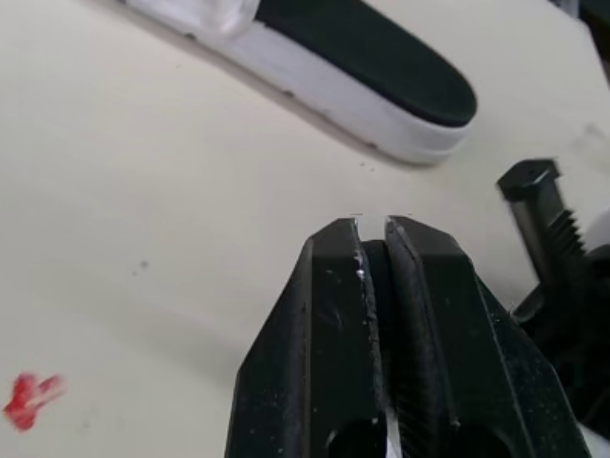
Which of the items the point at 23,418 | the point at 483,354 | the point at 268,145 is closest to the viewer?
the point at 483,354

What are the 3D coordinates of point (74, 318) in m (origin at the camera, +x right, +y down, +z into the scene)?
(-0.058, 0.022, 0.154)

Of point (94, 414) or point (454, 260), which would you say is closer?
point (454, 260)

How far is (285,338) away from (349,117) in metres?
0.204

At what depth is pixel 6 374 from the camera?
0.453 ft

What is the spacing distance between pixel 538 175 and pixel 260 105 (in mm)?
145

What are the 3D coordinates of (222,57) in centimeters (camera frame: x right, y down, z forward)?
(-3.7, -7.6, 26.4)

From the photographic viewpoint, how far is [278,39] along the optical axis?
0.251 metres

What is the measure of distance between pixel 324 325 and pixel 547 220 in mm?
90

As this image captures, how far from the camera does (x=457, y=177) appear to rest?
0.963ft

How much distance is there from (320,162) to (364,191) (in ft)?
0.073

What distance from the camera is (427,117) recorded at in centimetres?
26.2

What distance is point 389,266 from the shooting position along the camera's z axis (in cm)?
8.9

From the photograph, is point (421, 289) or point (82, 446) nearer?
point (421, 289)

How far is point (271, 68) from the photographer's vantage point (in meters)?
0.258

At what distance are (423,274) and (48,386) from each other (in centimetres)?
10.3

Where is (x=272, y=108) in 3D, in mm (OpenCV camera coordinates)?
(-14, -52, 259)

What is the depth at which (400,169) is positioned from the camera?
274 millimetres

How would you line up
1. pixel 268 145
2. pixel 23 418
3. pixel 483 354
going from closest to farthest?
pixel 483 354 < pixel 23 418 < pixel 268 145

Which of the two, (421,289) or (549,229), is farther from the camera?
(549,229)

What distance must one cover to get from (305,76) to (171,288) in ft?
0.406

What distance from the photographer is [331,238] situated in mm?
85

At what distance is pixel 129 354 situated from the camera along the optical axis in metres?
0.154
